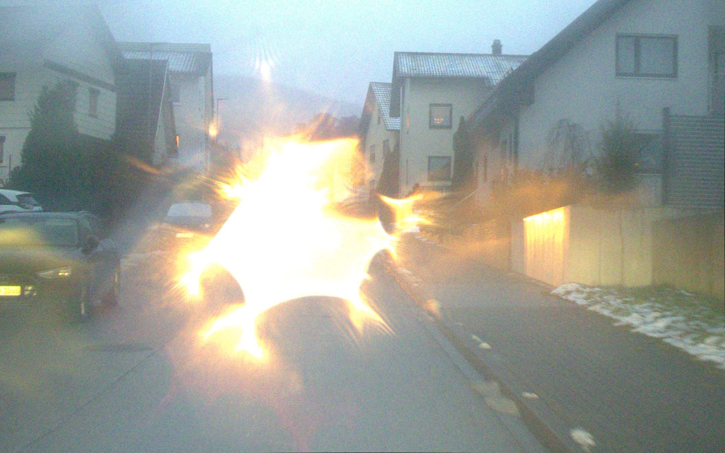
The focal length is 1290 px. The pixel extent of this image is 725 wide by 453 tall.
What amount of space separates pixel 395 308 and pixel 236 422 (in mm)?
10002

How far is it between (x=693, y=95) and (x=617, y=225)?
18371 millimetres

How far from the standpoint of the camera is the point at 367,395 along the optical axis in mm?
10148

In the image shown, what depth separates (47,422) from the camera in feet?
29.0

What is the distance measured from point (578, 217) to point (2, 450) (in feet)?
46.4

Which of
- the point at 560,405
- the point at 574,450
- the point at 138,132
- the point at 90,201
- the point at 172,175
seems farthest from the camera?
the point at 172,175

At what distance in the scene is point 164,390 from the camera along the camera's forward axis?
10.3 m

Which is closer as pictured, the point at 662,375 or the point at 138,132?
the point at 662,375

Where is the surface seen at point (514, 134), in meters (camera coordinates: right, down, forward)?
(4.85, -2.72, 40.52)

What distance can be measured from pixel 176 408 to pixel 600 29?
97.6ft

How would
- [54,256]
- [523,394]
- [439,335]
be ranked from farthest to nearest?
[54,256], [439,335], [523,394]

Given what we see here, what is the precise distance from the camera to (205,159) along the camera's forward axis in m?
77.4

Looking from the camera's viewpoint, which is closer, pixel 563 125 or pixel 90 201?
pixel 563 125

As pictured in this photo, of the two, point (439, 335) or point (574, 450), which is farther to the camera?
point (439, 335)

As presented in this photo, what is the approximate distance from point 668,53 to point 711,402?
30.3 metres

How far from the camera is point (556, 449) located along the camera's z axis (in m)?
7.95

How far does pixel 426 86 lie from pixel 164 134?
14.2 meters

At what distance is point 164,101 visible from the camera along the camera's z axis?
65979mm

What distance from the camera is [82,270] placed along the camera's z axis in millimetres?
16147

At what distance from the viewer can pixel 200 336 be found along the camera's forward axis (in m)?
14.5

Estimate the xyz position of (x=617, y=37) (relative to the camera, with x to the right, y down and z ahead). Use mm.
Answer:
(7488, -5345, 37696)

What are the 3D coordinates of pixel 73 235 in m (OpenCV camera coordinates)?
(-3.58, 0.17, 16.14)

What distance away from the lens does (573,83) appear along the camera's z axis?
123 ft
